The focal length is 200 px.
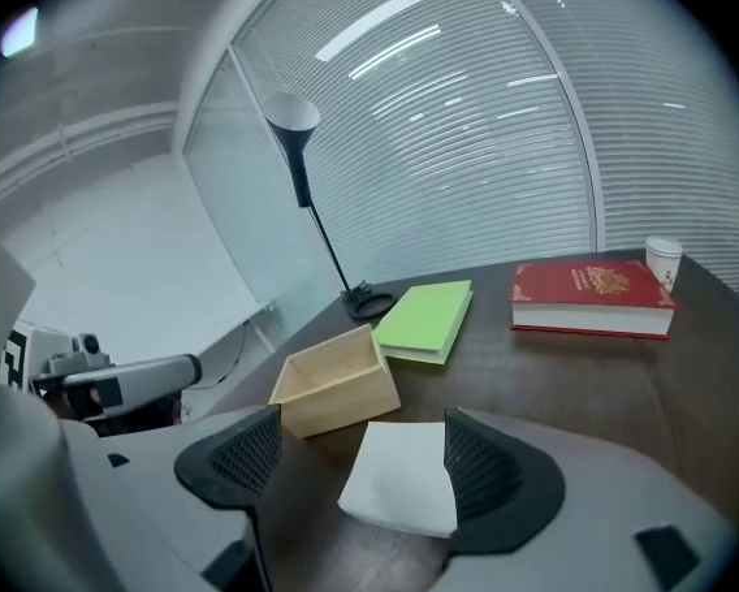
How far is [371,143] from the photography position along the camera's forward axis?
61.2 centimetres

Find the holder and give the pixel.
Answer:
(335,380)

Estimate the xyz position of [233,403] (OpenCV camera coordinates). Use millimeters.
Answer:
(-332, 259, 375)

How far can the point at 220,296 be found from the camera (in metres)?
1.415

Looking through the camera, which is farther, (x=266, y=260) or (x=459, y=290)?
(x=266, y=260)

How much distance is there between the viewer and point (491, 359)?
24.9 centimetres

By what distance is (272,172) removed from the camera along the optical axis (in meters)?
0.876

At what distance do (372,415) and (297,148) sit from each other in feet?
1.992

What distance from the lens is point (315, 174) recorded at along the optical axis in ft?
2.529

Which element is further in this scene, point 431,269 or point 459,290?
point 431,269

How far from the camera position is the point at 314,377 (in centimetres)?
32.4

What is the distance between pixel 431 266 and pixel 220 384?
179.4cm

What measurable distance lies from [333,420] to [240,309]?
1.694m

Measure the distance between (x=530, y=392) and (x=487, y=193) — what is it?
0.583 meters

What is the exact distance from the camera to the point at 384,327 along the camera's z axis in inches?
15.64

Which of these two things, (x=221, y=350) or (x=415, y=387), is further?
(x=221, y=350)

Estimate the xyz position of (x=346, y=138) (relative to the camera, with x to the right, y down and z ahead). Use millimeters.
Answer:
(-79, -593, 634)

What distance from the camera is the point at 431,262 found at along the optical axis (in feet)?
2.396
